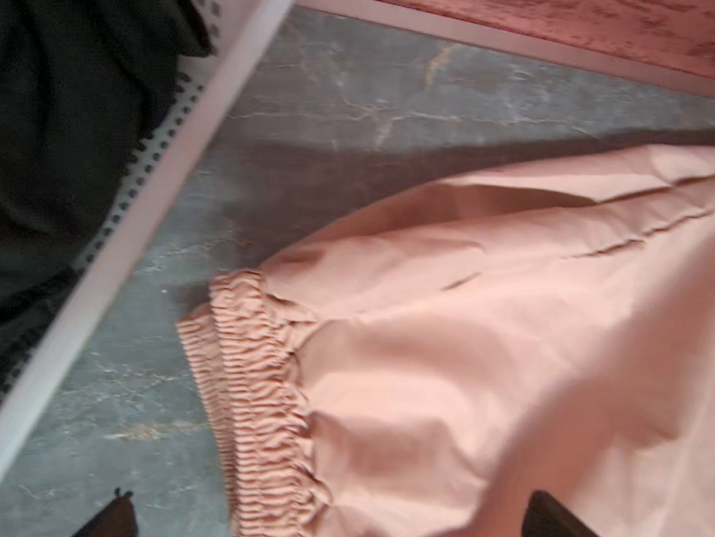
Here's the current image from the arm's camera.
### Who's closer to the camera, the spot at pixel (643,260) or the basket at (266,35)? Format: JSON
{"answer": "basket at (266,35)"}

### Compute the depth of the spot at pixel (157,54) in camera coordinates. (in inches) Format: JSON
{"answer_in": 8.8}

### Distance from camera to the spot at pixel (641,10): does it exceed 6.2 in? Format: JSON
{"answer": true}

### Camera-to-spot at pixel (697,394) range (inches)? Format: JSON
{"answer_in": 11.6}

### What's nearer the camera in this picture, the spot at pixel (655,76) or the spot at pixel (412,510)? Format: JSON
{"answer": "spot at pixel (412,510)"}

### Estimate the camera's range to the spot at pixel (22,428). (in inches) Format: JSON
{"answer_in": 5.4}

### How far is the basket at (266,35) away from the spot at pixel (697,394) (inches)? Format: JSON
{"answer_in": 14.1}

